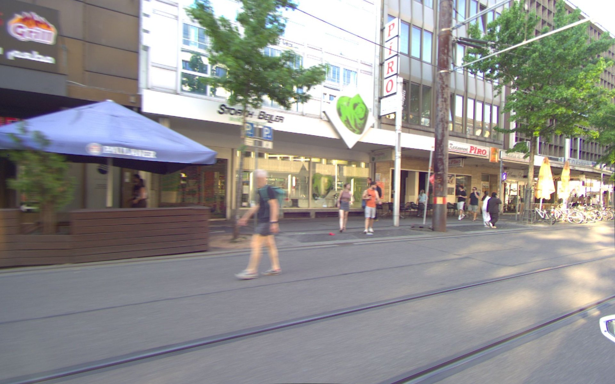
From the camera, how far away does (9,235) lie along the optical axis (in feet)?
18.0

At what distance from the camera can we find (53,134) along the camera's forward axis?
5.78m

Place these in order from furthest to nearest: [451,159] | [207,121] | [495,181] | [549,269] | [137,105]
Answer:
[495,181], [451,159], [207,121], [137,105], [549,269]

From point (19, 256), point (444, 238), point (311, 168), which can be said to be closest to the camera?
point (19, 256)

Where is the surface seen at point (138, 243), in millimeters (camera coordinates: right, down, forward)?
(-3502, 963, 6454)

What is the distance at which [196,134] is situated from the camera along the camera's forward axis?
1210 cm

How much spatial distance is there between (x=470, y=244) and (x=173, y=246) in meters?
7.91

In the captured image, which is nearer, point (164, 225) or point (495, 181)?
point (164, 225)

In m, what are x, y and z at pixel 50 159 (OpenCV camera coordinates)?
(-4.61, -0.60, 5.59)

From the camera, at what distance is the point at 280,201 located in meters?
5.44

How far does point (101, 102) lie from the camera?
7568mm

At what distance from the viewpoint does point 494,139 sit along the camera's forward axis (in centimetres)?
2207

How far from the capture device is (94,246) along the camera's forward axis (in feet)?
19.8

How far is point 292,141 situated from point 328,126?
280 cm

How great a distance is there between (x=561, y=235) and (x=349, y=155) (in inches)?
361

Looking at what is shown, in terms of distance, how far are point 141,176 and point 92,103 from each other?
3.46 meters

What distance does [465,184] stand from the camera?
2108 centimetres

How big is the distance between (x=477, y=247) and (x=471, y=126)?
15.0 m

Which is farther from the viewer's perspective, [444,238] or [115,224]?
[444,238]

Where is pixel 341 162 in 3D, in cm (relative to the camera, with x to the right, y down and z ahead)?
(167, -163, 1681)

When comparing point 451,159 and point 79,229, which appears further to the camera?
point 451,159

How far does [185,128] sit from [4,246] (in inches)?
285

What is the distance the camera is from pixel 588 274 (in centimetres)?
627
